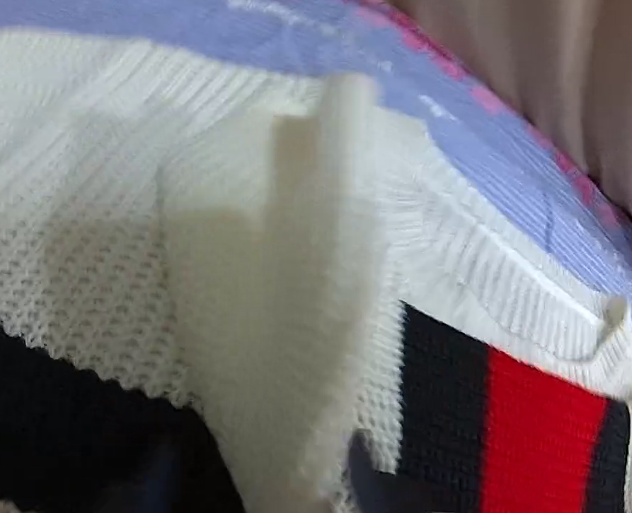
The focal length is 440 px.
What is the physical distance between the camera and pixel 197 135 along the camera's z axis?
168 mm

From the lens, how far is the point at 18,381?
101 millimetres

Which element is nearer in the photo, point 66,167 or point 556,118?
point 66,167

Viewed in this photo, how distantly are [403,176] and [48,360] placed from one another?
0.171 metres

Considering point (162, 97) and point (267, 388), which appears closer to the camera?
point (267, 388)

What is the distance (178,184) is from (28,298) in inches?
2.64

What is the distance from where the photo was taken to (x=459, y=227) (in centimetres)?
21.6

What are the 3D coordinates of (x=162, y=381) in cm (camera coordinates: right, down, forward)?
(-4.6, 3.7, 12.2)

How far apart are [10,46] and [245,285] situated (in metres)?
0.170

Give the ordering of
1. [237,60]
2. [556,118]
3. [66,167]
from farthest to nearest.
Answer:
1. [556,118]
2. [237,60]
3. [66,167]

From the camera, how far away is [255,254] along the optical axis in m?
0.140

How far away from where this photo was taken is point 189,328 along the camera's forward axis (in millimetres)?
131

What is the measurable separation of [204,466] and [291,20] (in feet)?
0.884

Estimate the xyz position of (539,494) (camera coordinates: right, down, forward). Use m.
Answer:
(0.110, 0.104, 0.163)

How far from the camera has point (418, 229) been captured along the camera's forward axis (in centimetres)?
19.8

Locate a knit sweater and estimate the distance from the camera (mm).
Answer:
(93, 321), 121 mm

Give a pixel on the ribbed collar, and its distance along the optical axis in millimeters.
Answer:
(510,265), 227 millimeters

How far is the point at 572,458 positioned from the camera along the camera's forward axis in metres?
0.185

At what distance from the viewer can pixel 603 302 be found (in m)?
0.272
